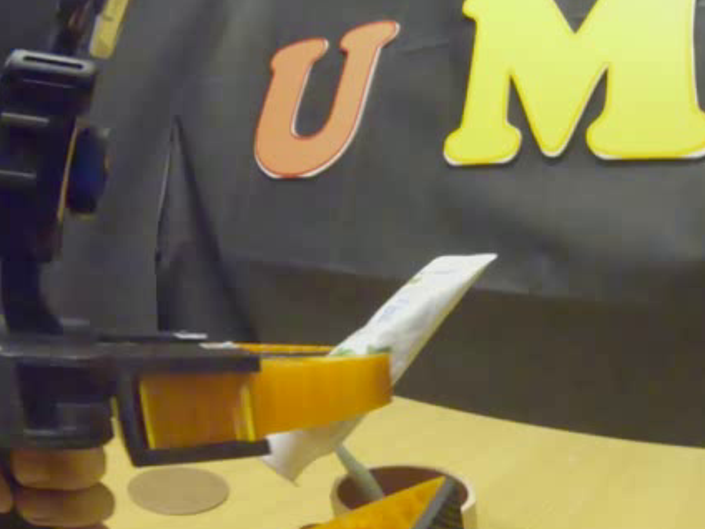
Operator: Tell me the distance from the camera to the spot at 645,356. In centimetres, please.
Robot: 49.8
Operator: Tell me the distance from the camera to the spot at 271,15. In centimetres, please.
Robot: 102.5
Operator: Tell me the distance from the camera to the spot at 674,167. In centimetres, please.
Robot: 46.5
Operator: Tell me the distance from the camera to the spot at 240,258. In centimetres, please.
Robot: 97.3
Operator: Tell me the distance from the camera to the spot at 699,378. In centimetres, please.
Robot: 45.8
